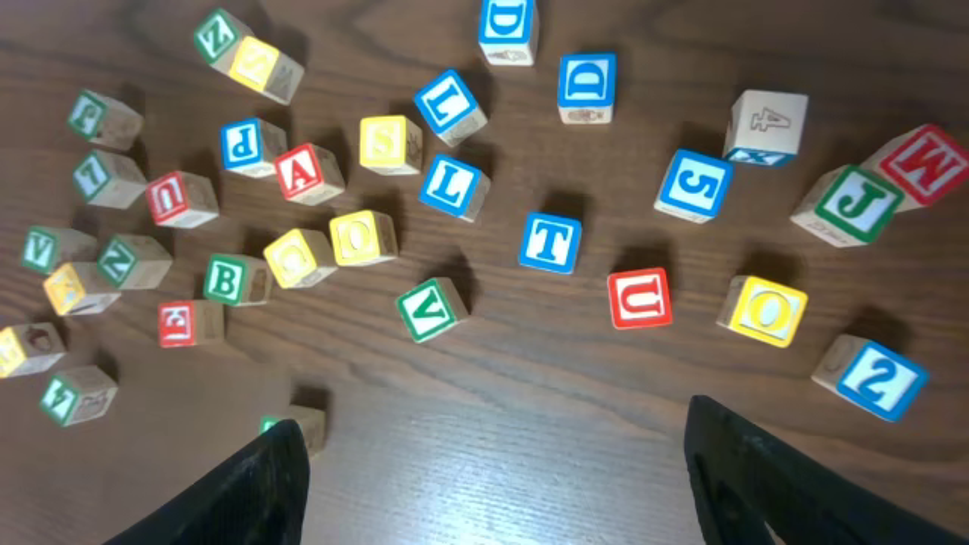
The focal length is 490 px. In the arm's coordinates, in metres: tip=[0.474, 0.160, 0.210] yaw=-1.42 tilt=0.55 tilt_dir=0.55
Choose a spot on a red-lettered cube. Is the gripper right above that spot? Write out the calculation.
Red-lettered cube: pixel (641, 308)
Where the gripper would land: (562, 352)
Offset right in the image ≈ 0.045 m
Offset up in the image ≈ 0.027 m
Image right, in the arm's axes = (cos(yaw), sin(yaw)) = (cos(-1.42), sin(-1.42)) = (0.150, -0.989)
Image up, in the arm's axes = (-sin(yaw), cos(yaw)) = (0.989, 0.150)
Move = offset right * image right + offset up * image up = 0.045 * (0.150, -0.989) + 0.027 * (0.989, 0.150) = (0.033, -0.040) m
New position = tip + move = (0.474, 0.160) + (0.033, -0.040) = (0.507, 0.120) m
Distance to move = sqrt(0.033^2 + (-0.040)^2) = 0.052 m
Lined up (within 0.02 m)? 0.052 >= 0.02, so no
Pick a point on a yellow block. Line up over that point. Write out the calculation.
Yellow block: pixel (258, 55)
Where the gripper would land: (562, 352)
Offset right in the image ≈ -0.193 m
Offset up in the image ≈ 0.192 m
Image right, in the arm's axes = (cos(yaw), sin(yaw)) = (cos(-1.42), sin(-1.42)) = (0.150, -0.989)
Image up, in the arm's axes = (-sin(yaw), cos(yaw)) = (0.989, 0.150)
Move = offset right * image right + offset up * image up = -0.193 * (0.150, -0.989) + 0.192 * (0.989, 0.150) = (0.161, 0.220) m
New position = tip + move = (0.474, 0.160) + (0.161, 0.220) = (0.635, 0.380) m
Distance to move = sqrt(0.161^2 + 0.220^2) = 0.273 m
Lined up before the move (within 0.02 m)? 0.273 >= 0.02, so no
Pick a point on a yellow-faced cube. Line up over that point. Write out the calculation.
Yellow-faced cube: pixel (765, 305)
Where the gripper would land: (562, 352)
Offset right in the image ≈ 0.105 m
Offset up in the image ≈ 0.028 m
Image right, in the arm's axes = (cos(yaw), sin(yaw)) = (cos(-1.42), sin(-1.42)) = (0.150, -0.989)
Image up, in the arm's axes = (-sin(yaw), cos(yaw)) = (0.989, 0.150)
Move = offset right * image right + offset up * image up = 0.105 * (0.150, -0.989) + 0.028 * (0.989, 0.150) = (0.043, -0.100) m
New position = tip + move = (0.474, 0.160) + (0.043, -0.100) = (0.517, 0.060) m
Distance to move = sqrt(0.043^2 + (-0.100)^2) = 0.109 m
Lined up before the move (within 0.02 m)? 0.109 >= 0.02, so no
